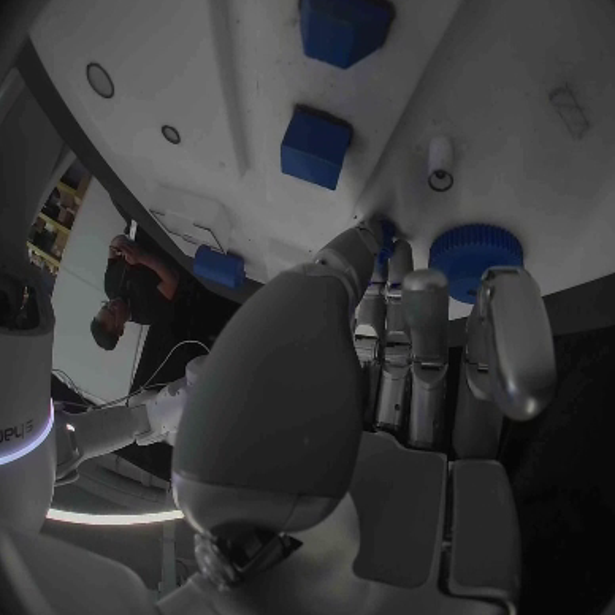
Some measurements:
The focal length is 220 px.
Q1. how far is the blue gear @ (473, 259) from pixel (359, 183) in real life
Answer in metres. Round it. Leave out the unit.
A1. 0.07

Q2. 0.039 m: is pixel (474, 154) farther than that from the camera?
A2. yes

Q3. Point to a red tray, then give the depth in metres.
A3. red tray not visible

